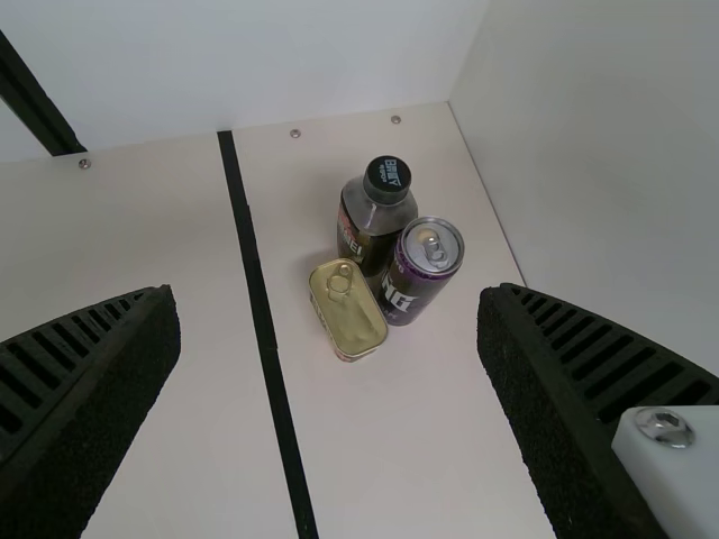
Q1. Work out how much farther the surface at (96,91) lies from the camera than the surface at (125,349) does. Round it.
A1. 38 cm

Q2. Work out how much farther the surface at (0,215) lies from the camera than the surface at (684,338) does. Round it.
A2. 14 cm

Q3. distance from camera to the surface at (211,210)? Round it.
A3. 52 cm

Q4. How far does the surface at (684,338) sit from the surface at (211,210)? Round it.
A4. 48 cm

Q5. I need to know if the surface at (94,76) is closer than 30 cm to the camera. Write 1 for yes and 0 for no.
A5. 0

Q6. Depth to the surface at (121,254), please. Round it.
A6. 49 cm

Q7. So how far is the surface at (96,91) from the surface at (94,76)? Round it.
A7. 2 cm

